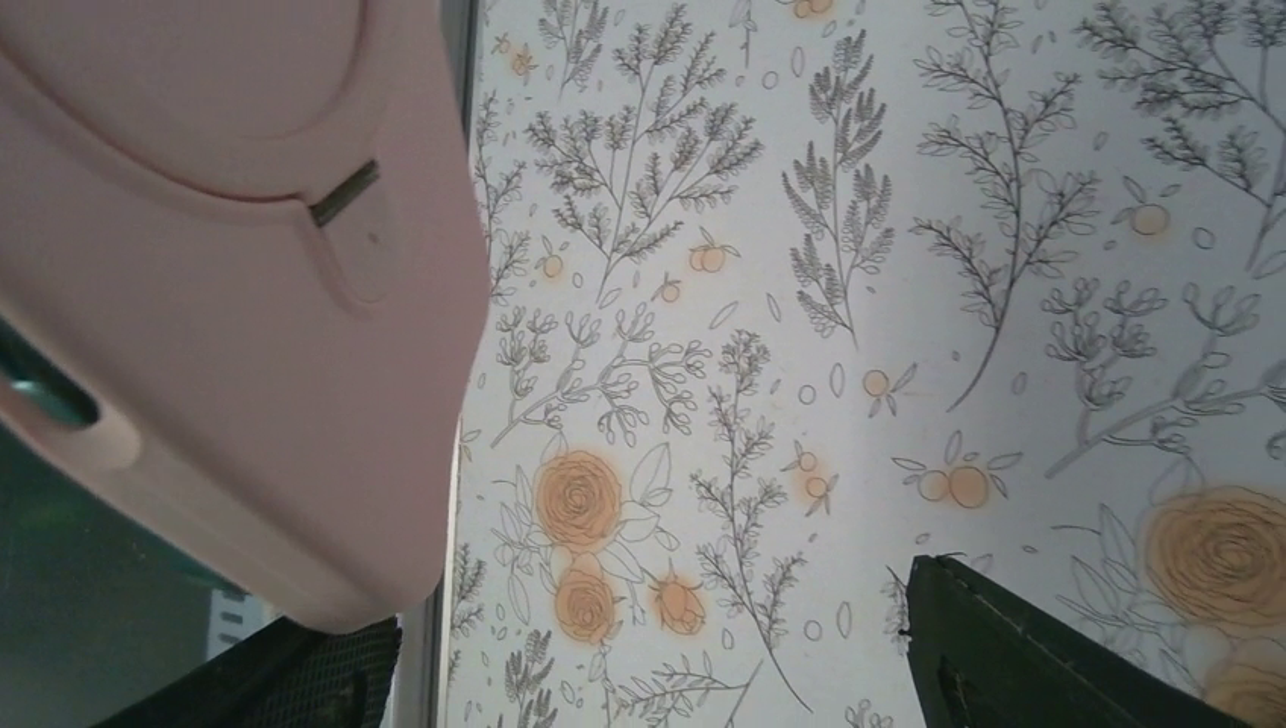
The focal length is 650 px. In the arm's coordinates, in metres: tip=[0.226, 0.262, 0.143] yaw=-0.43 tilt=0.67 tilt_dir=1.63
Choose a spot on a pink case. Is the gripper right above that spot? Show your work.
Pink case: at (266, 345)
Where the gripper would land: (807, 520)
Gap right in the picture ≈ -0.028 m
Gap up in the picture ≈ 0.033 m
Picture right, in the arm's axes = (cos(yaw), sin(yaw)) = (cos(-0.43), sin(-0.43)) = (0.909, -0.417)
Picture up, in the arm's axes = (-sin(yaw), cos(yaw)) = (0.417, 0.909)
Move = gap right · picture right + gap up · picture up = -0.028 · (0.909, -0.417) + 0.033 · (0.417, 0.909) = (-0.012, 0.042) m
Goal = tip + move = (0.226, 0.262) + (-0.012, 0.042) = (0.214, 0.304) m
Distance to move = √((-0.012)² + 0.042²) = 0.044 m
Lined up (within 0.02 m)? 0.044 ≥ 0.02, so no
